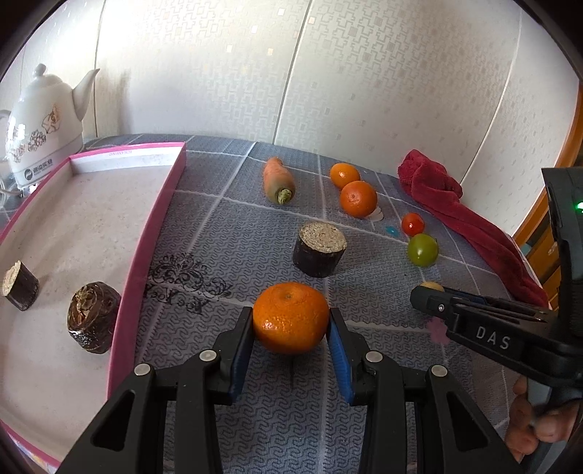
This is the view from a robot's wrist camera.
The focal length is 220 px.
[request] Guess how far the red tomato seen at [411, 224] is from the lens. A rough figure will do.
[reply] 225 mm
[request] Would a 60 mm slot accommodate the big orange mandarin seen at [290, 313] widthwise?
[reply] yes
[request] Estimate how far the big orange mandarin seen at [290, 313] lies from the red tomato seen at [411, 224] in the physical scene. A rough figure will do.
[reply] 196 mm
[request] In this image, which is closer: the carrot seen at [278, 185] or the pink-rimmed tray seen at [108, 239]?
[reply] the pink-rimmed tray
